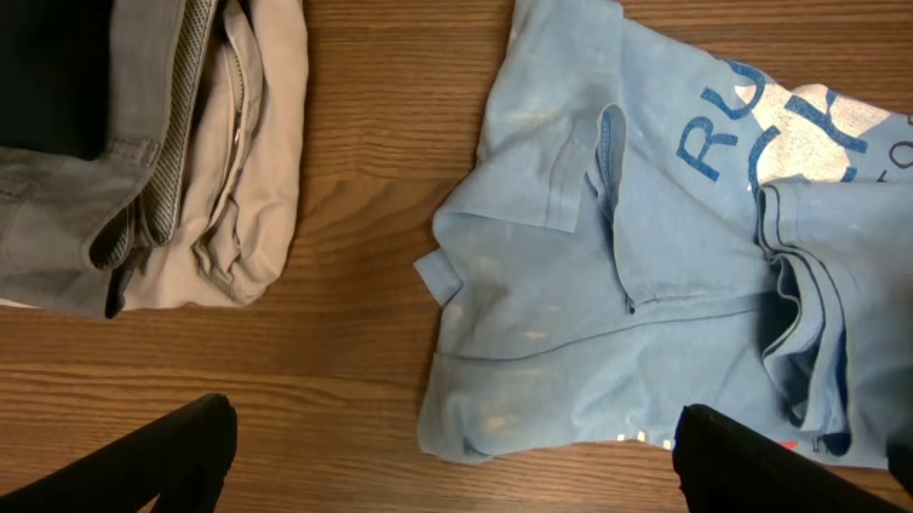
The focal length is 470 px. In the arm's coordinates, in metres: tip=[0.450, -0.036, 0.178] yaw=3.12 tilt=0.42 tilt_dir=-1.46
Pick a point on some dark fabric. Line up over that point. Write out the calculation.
Dark fabric: pixel (54, 30)
Where the gripper would land: (474, 305)
Offset right in the picture ≈ -0.152 m
Offset up in the picture ≈ 0.112 m
Picture right, in the arm's axes = (cos(yaw), sin(yaw)) = (cos(3.12), sin(3.12)) = (-1.000, 0.022)
Picture up, in the arm's axes = (-sin(yaw), cos(yaw)) = (-0.022, -1.000)
Move = offset right × picture right + offset up × picture up = -0.152 × (-1.000, 0.022) + 0.112 × (-0.022, -1.000) = (0.150, -0.115) m
Target = tip + move = (0.450, -0.036) + (0.150, -0.115) = (0.600, -0.151) m
Distance to move = √(0.150² + (-0.115)²) = 0.189 m
Already lined up (within 0.02 m)? 0.189 ≥ 0.02, so no
